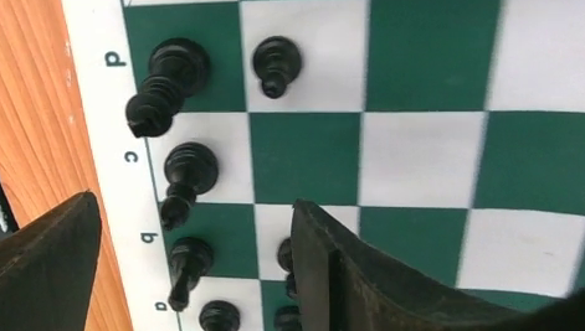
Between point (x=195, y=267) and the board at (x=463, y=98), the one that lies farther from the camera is point (x=195, y=267).
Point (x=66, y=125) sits 18.3 centimeters from the camera.
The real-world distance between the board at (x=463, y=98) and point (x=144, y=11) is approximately 10.2 centimeters.
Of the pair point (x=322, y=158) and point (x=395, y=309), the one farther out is point (x=322, y=158).
